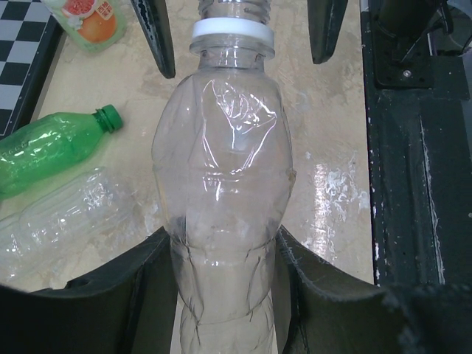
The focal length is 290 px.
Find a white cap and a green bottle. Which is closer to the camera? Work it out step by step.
White cap: at (215, 25), depth: about 9.5 cm
Green bottle: at (60, 140), depth: about 31.2 cm
Compare the depths: 9.5 < 31.2
Answer: white cap
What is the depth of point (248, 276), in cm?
9.6
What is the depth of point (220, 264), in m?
0.092
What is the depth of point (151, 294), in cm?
8.9
